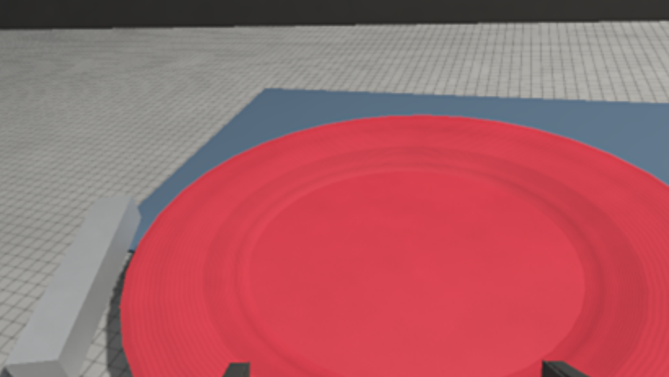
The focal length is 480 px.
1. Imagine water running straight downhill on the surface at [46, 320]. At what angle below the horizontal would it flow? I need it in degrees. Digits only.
0
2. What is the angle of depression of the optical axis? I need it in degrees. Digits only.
32
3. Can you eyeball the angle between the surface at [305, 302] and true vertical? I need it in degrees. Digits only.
90
